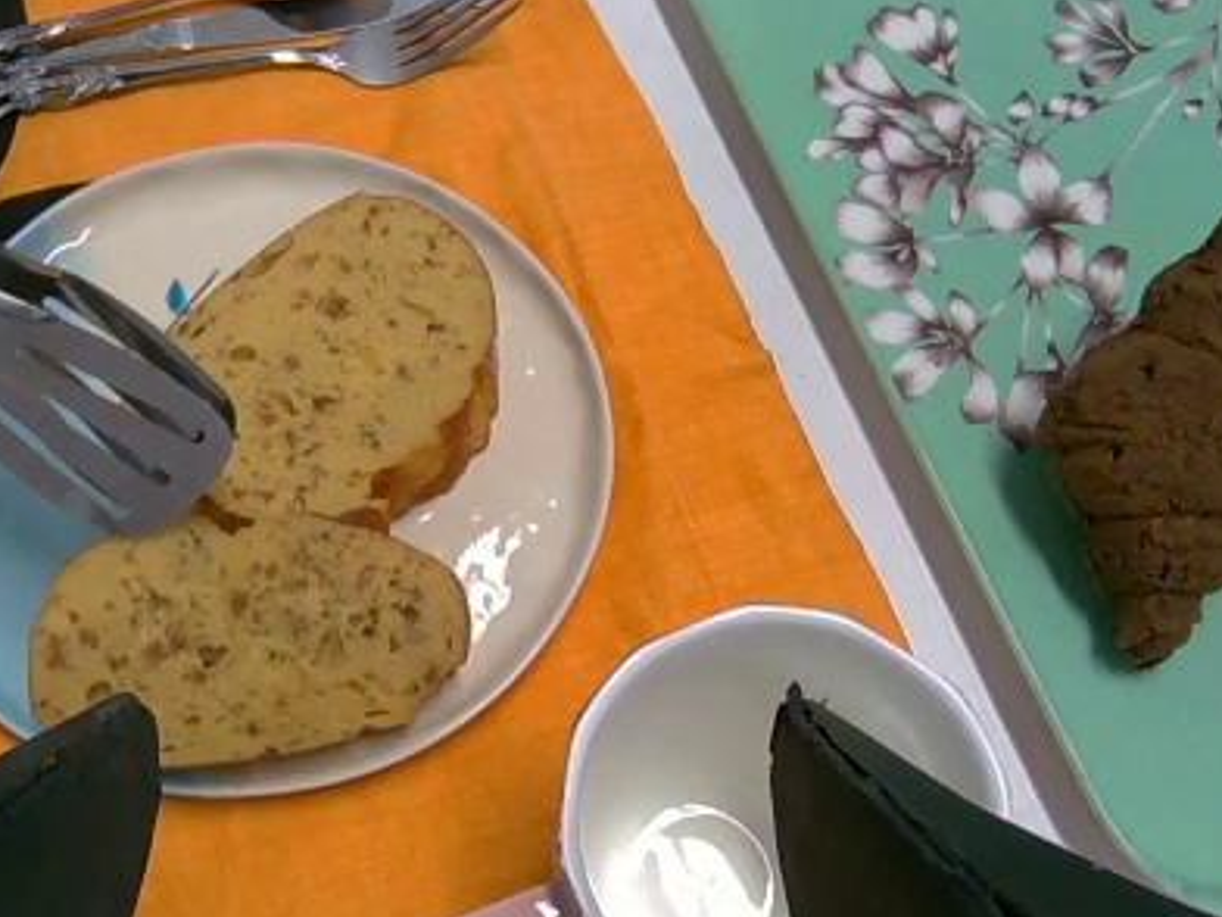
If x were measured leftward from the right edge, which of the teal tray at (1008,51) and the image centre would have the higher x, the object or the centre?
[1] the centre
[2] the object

1

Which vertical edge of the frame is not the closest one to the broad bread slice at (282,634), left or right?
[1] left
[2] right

2

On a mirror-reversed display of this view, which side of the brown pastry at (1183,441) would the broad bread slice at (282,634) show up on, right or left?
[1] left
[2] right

2

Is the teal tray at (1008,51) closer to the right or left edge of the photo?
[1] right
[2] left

1

